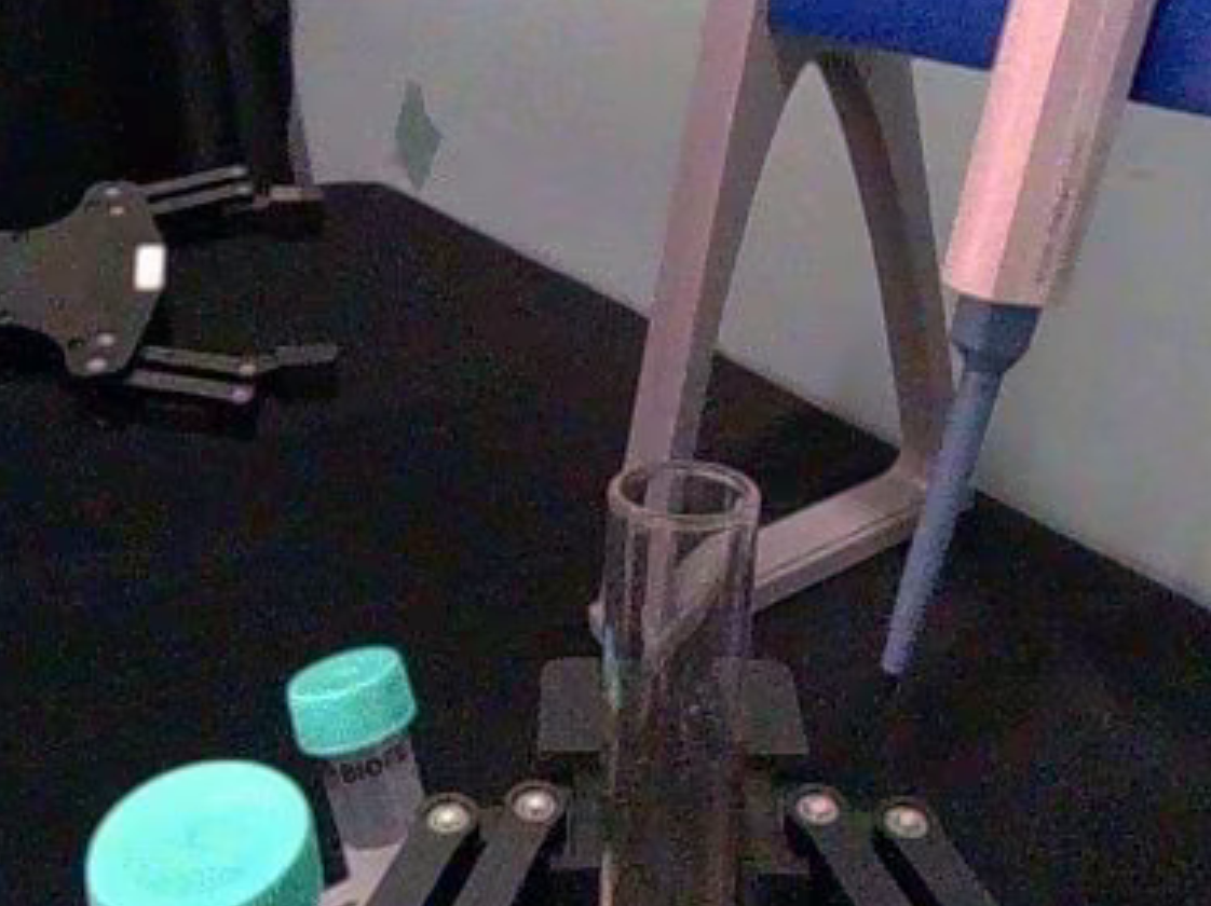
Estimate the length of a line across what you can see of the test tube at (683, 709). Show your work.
Physical span ~ 1.4 cm
Edge pixels: (606, 705), (739, 712)
Apparent span = sqrt((739 - 606)**2 + (712 - 705)**2) = 133 px
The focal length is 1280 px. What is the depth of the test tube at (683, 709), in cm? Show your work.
Distance = focal length * physical span / apparent span = 1280 * 1.4 / 133 = 13.5 cm
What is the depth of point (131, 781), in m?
0.378
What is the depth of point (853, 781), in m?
0.366
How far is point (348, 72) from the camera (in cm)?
93.0
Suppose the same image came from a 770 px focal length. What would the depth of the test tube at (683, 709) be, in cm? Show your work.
Distance = focal length * physical span / apparent span = 770 * 1.4 / 133 = 8.1 cm
